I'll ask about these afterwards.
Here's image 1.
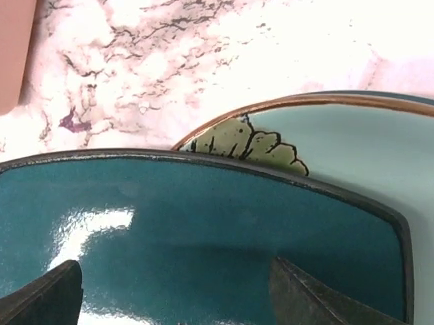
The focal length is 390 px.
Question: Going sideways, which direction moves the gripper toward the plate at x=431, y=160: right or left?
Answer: right

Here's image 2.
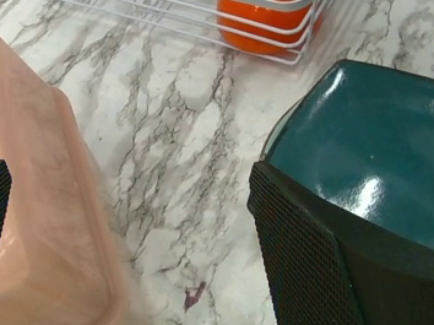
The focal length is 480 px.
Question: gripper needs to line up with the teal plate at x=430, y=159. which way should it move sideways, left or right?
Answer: right

